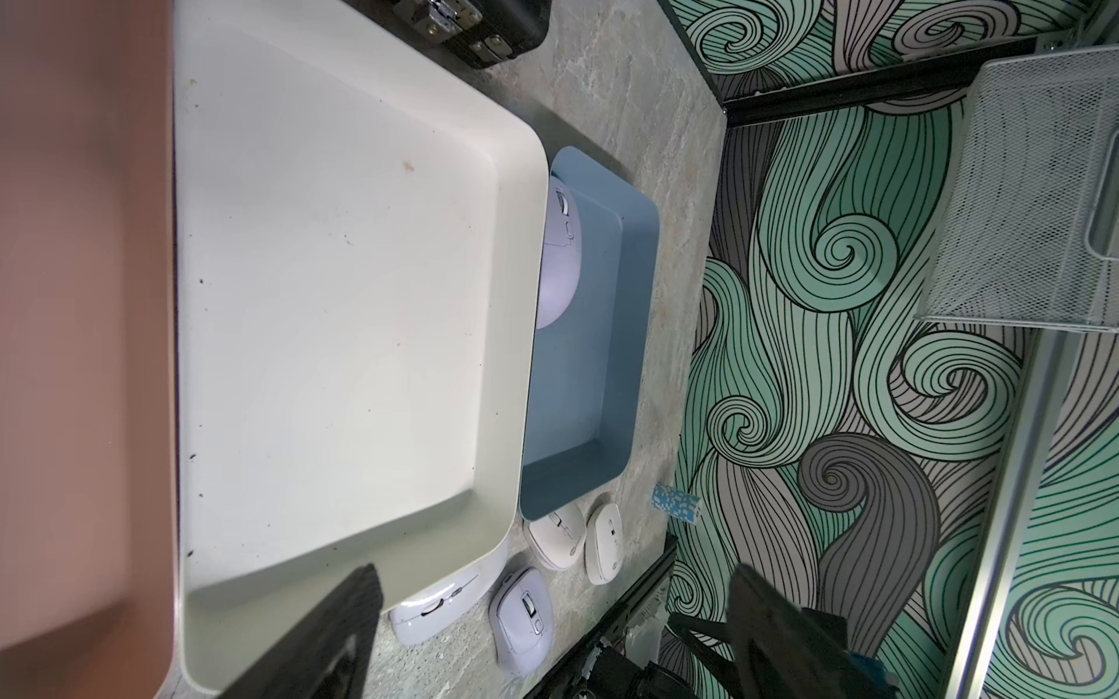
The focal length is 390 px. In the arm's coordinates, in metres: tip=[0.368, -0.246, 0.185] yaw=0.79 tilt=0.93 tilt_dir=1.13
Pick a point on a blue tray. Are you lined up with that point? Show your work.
Blue tray: at (611, 363)
Where the gripper would land, going straight down: (290, 419)
Offset right in the picture ~ 0.316 m
Offset up in the picture ~ -0.028 m, ignoring height (the point only appears above the landing spot because of the viewpoint)
Picture right, in the arm's axes = (cos(yaw), sin(yaw)) = (cos(0.79), sin(0.79)) = (0.704, 0.710)
Picture up, in the arm's axes = (-sin(yaw), cos(yaw)) = (-0.710, 0.704)
Move = offset right * picture right + offset up * picture up = 0.316 * (0.704, 0.710) + (-0.028) * (-0.710, 0.704) = (0.242, 0.205) m
Goal = tip + move = (0.368, -0.246) + (0.242, 0.205) = (0.610, -0.041) m
Distance to move = sqrt(0.242**2 + 0.205**2) = 0.317 m
Lined up (within 0.02 m)? 0.317 >= 0.02, so no
